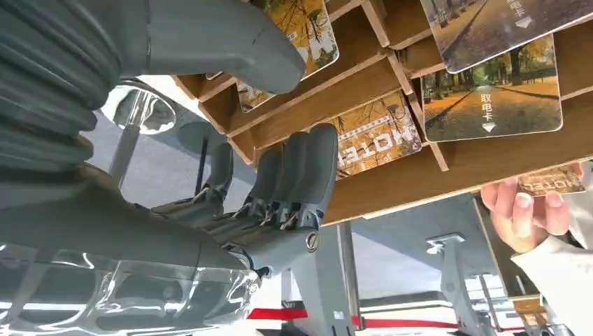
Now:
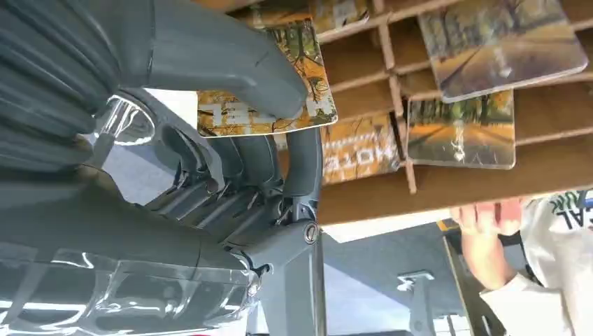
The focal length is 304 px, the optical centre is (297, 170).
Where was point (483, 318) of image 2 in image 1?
[517, 277]
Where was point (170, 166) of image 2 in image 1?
[195, 150]
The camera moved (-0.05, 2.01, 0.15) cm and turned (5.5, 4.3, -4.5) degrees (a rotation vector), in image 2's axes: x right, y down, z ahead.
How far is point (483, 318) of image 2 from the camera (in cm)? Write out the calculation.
Match in image 1: (517, 277)
Lens distortion: small
With the camera's turn undone = (517, 277) rotated by (-5.5, -4.3, 4.5) degrees = (482, 321)
Shift in y = 321 - 318 = 3 px, too small to triangulate
Estimated depth ≈ 205.2 cm
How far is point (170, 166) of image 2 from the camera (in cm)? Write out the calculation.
Match in image 1: (195, 150)
Lens distortion: small
With the camera's turn undone = (195, 150) rotated by (-5.5, -4.3, 4.5) degrees = (170, 170)
Shift in y = 170 - 166 = 4 px, too small to triangulate
Estimated depth ≈ 149.4 cm
